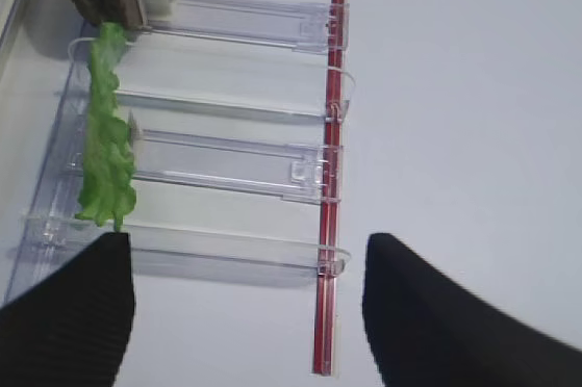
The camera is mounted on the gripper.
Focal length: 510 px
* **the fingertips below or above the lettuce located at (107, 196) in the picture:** below
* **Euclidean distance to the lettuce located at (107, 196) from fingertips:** 15.2 centimetres
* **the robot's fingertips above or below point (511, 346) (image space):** above
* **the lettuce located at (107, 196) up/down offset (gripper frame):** down 4.6 centimetres
